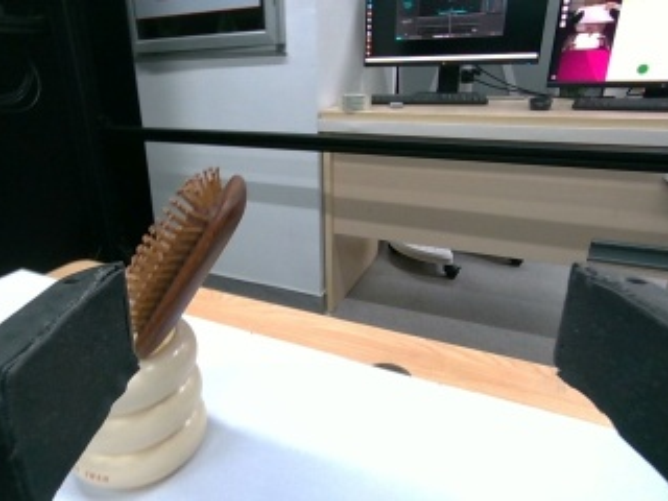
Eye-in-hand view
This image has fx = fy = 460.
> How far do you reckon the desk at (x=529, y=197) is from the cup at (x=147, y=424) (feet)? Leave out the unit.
4.1
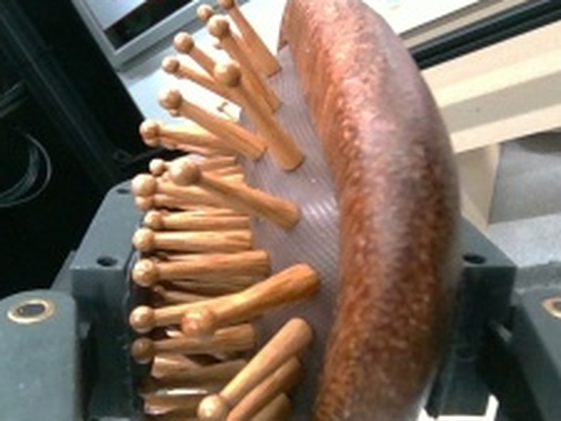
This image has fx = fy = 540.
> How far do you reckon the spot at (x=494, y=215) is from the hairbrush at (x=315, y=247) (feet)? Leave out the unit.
5.7
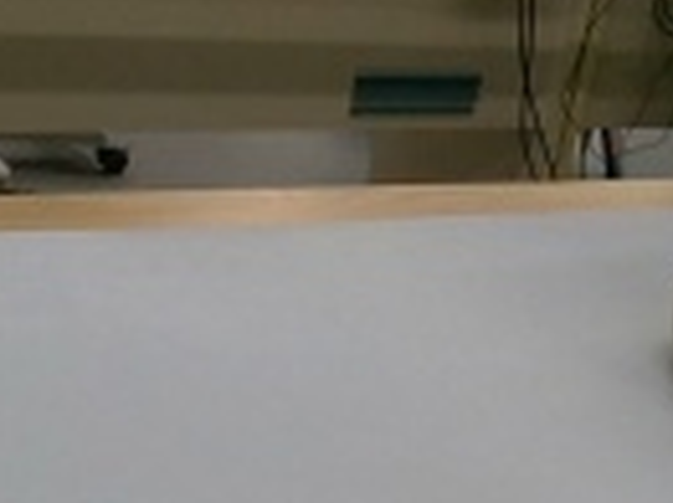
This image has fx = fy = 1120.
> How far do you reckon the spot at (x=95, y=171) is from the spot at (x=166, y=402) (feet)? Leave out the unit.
6.3
